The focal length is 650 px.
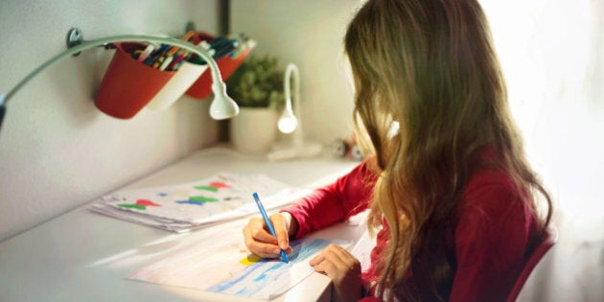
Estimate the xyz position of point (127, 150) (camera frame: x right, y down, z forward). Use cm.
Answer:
(-38, 0, 142)

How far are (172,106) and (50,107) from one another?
45 cm

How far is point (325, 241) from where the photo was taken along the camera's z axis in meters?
1.13

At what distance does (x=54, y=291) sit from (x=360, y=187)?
0.60m

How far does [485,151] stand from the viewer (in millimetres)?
911

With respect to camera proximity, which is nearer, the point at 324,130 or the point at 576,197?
the point at 576,197

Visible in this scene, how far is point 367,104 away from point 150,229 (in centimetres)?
45

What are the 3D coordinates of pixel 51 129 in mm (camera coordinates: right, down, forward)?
(-451, -38, 1162)

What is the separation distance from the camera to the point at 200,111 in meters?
1.72

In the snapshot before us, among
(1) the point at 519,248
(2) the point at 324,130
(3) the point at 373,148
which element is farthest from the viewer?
(2) the point at 324,130

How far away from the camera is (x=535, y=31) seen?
1329mm

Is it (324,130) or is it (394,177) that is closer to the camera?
(394,177)

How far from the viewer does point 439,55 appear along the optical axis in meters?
0.91

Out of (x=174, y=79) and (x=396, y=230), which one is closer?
(x=396, y=230)

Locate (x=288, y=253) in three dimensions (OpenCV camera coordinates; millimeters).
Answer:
(-23, 168, 1058)

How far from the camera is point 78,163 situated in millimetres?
1248

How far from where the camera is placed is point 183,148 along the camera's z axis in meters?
1.66

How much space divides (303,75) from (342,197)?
61 cm

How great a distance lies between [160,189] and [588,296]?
94 cm

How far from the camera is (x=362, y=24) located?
3.14 ft

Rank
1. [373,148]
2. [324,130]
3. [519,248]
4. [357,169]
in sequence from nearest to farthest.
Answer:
[519,248]
[373,148]
[357,169]
[324,130]

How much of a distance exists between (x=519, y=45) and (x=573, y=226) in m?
0.39

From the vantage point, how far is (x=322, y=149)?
1.76m
